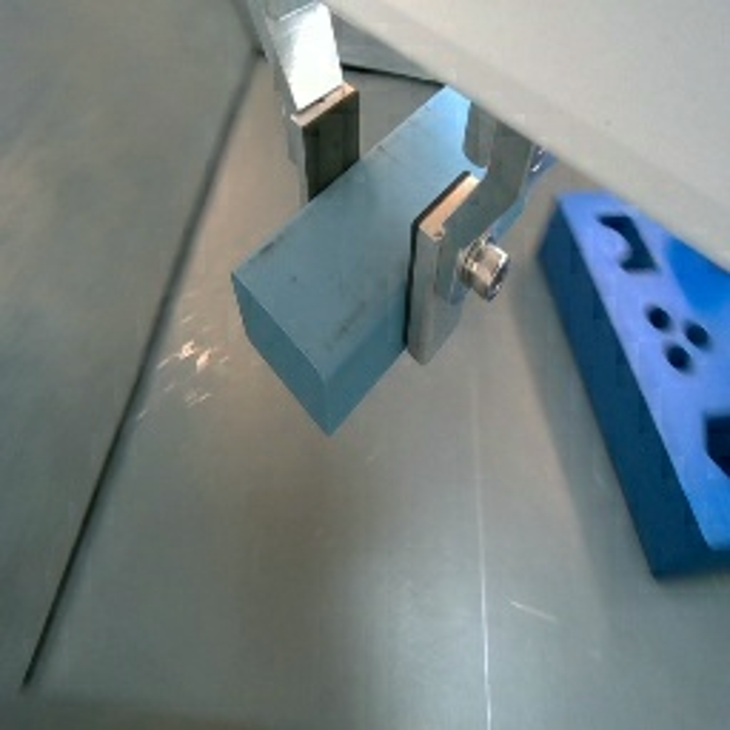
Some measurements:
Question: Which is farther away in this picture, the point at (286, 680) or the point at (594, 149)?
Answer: The point at (286, 680).

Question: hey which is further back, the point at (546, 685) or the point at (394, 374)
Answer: The point at (394, 374).

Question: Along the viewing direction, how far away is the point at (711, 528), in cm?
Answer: 25.2cm.

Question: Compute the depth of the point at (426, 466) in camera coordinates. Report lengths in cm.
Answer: 31.3cm.

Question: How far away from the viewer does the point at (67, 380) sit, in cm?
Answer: 28.3cm.

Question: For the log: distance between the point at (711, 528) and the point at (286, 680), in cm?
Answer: 25.1cm.

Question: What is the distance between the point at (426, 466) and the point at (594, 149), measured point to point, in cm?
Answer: 26.1cm.

